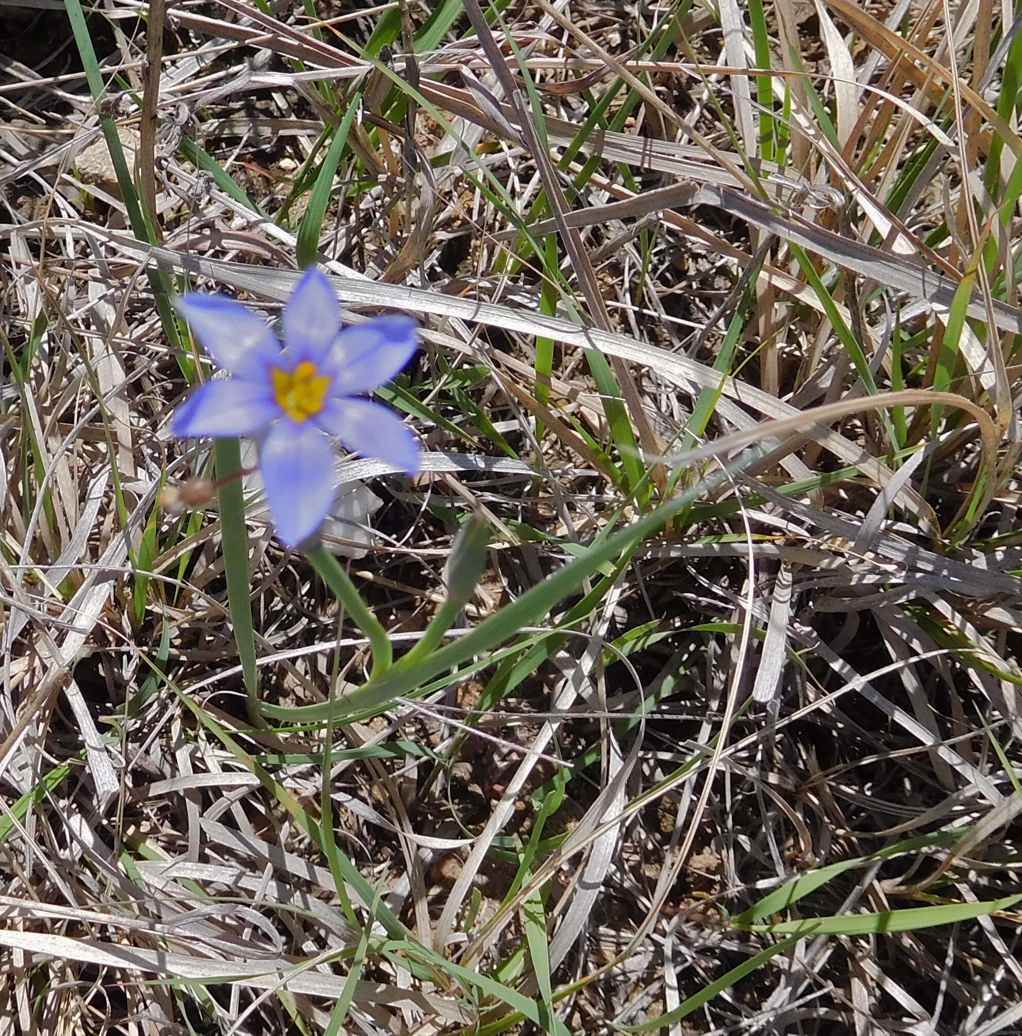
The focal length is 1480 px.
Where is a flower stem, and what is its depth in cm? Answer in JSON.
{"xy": [238, 566], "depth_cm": 15.9}
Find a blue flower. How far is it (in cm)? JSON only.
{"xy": [299, 394], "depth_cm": 13.4}
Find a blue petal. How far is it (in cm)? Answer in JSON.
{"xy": [297, 479], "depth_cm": 12.7}
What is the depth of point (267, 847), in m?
0.20
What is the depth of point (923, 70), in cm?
21.6
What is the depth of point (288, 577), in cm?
22.4
